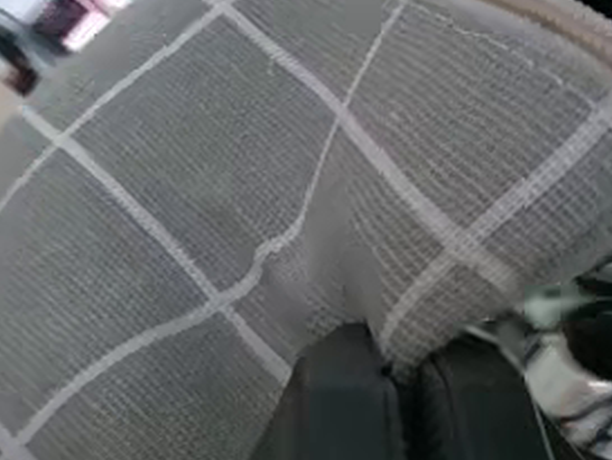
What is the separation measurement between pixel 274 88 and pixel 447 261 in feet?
0.17

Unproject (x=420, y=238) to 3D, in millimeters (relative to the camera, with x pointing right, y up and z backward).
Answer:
(12, -1, -90)

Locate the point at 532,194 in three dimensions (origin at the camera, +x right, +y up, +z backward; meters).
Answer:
(0.022, 0.003, -0.086)

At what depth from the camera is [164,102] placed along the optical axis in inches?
5.65

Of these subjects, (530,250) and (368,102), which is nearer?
(530,250)

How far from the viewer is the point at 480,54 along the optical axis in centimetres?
9.9

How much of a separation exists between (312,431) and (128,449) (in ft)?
0.16

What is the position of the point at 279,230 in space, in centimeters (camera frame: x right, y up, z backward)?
(-0.4, 0.0, -11.7)

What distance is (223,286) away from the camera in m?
0.12

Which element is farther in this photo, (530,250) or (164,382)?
(164,382)

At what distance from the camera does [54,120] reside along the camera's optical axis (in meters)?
0.16

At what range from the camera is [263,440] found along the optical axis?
7.2 centimetres

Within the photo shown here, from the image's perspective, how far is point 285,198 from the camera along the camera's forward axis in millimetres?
118

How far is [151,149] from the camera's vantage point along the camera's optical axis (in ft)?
0.46

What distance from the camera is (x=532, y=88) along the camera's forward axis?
9.1cm

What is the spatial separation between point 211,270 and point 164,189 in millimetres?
19

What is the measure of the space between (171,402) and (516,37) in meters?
0.06

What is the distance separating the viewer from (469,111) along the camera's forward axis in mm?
95
